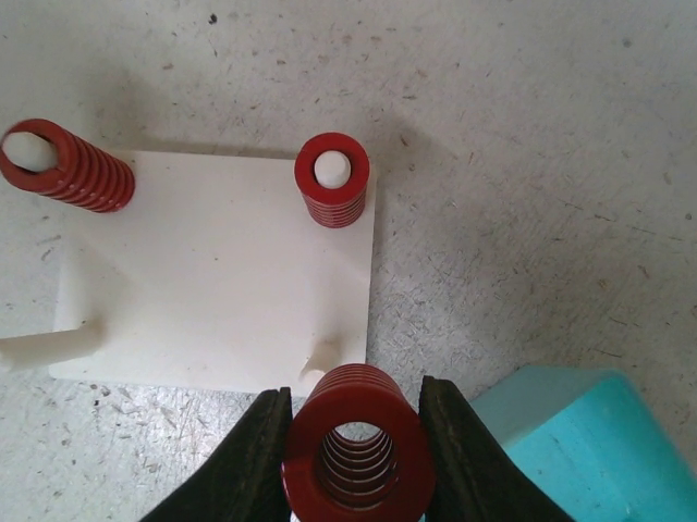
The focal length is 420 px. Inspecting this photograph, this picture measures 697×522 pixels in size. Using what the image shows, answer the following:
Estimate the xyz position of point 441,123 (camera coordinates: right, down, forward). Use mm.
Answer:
(53, -75, 232)

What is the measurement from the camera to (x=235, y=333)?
0.209 meters

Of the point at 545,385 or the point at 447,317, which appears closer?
the point at 545,385

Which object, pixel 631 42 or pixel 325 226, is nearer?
pixel 325 226

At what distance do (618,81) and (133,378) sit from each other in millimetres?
305

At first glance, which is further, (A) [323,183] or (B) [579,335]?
(B) [579,335]

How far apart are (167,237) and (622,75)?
0.869 feet

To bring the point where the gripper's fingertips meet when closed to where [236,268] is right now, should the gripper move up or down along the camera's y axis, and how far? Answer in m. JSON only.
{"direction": "up", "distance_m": 0.028}

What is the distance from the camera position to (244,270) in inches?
8.42

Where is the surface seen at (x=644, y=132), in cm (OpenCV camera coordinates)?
(16.6, -7.1, 23.3)

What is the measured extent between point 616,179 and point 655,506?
0.165 meters

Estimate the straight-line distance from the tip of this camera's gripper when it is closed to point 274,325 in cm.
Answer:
11.9

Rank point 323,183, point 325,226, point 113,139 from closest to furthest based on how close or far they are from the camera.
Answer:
1. point 323,183
2. point 325,226
3. point 113,139

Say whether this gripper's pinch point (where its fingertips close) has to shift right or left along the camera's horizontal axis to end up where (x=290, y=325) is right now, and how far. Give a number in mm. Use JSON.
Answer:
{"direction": "left", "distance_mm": 28}

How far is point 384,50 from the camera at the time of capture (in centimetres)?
23.6

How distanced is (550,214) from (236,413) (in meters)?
0.199

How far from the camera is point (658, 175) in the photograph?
23.1 cm

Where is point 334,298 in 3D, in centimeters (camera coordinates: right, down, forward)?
(-0.5, 2.0, 21.1)

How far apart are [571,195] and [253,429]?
0.722ft

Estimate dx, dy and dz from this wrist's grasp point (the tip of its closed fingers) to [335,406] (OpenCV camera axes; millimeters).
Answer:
(-3, -4, -12)

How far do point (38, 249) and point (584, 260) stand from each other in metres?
0.297

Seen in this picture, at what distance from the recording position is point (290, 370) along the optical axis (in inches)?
8.17

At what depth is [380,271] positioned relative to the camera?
226mm

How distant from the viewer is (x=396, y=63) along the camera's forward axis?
235mm

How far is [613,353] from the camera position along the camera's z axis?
223 mm

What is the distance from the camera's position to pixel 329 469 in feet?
0.302

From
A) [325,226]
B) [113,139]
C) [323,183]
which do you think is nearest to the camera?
[323,183]
